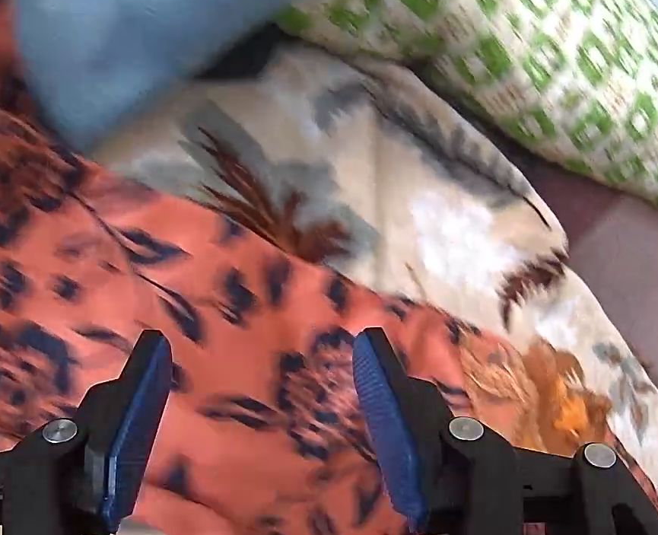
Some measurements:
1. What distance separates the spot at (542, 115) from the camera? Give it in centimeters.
From the lens, the spot at (542, 115) is about 35.7 centimeters away.
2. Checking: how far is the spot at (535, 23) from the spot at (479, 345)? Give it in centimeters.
Taking depth into account, the spot at (535, 23) and the spot at (479, 345) are 25.5 centimeters apart.
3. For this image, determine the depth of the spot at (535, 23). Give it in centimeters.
The camera is separated from the spot at (535, 23) by 32.2 centimeters.
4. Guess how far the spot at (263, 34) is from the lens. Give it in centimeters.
The range from the camera to the spot at (263, 34) is 31.9 centimeters.
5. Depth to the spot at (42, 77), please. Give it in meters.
In camera coordinates, the spot at (42, 77) has a depth of 0.196 meters.
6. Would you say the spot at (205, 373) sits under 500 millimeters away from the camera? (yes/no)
Yes.
